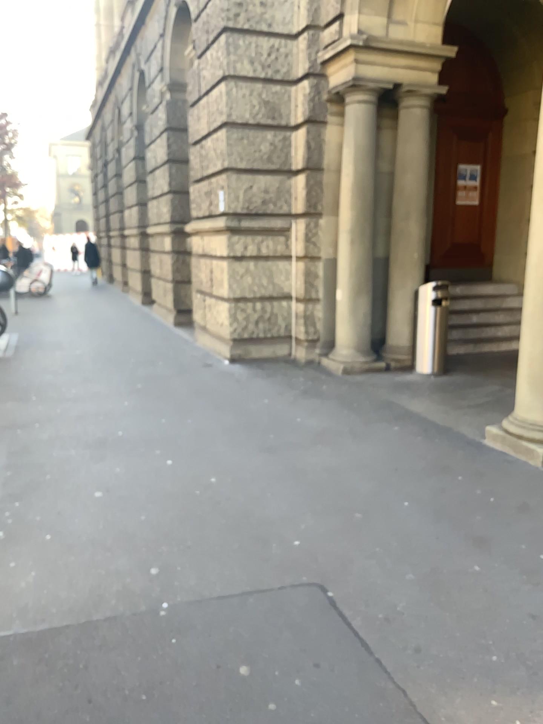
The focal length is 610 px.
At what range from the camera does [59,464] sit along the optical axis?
408 cm

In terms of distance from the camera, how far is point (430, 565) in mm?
2898

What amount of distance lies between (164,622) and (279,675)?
546 mm

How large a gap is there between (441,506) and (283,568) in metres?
1.13

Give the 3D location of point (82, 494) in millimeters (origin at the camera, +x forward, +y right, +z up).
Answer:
(3611, -1117, -836)

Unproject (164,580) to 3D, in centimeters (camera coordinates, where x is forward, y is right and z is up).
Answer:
(276, -48, -102)

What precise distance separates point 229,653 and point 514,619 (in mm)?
1183

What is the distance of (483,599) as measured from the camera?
2.64 meters

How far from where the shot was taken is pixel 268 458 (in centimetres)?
425

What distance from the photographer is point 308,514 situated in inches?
134

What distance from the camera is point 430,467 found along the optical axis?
13.4ft

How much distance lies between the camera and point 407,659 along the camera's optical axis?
89.6 inches

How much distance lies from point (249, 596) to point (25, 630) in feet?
2.97

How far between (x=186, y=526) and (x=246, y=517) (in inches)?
13.1

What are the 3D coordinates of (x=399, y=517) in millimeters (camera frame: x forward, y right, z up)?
(3377, 712, -907)

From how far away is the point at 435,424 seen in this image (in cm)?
491

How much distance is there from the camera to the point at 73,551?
2975 mm
